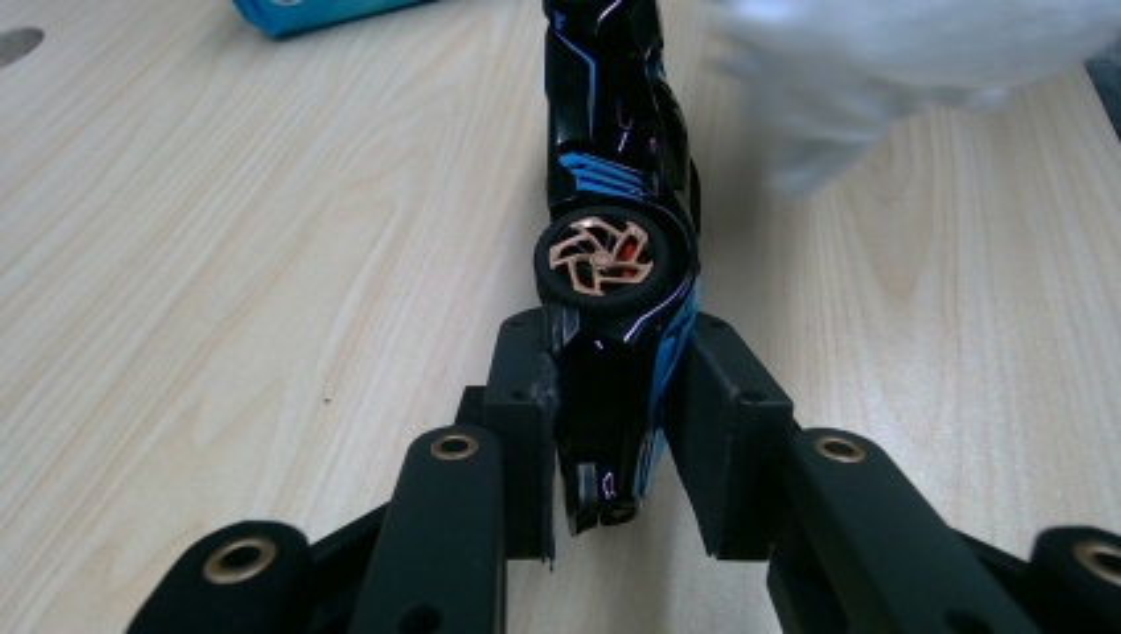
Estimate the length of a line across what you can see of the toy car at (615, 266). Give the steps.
True size ≈ 2.3 cm
Endpoints: (535, 266), (699, 266)
Apparent size = 699 − 535 = 164 px
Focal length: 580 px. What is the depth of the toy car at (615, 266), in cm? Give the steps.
Distance = focal length × true size / apparent size = 580 × 2.3 / 164 = 8.1 cm
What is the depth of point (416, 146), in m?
0.221
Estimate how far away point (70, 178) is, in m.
0.238
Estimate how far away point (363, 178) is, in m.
0.214
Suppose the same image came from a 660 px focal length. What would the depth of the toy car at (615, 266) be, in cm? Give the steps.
Distance = focal length × true size / apparent size = 660 × 2.3 / 164 = 9.3 cm
